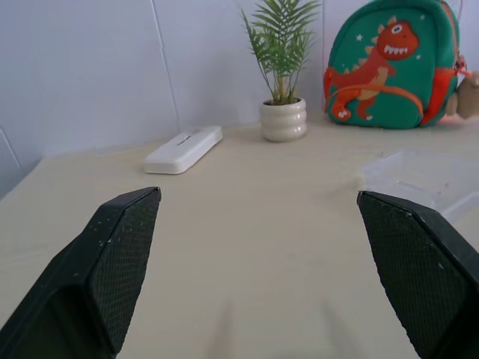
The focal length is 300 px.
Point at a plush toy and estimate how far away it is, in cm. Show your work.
Location: (462, 102)
Opposite edges: (462, 80), (462, 118)
Apparent size = 118 - 80 = 38 px
Physical size ~ 7.1 cm
Distance = focal length * physical size / apparent size = 300 * 7.1 / 38 = 56.1 cm
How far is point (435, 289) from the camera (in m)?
0.065
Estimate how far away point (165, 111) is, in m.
0.745
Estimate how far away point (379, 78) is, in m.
0.610
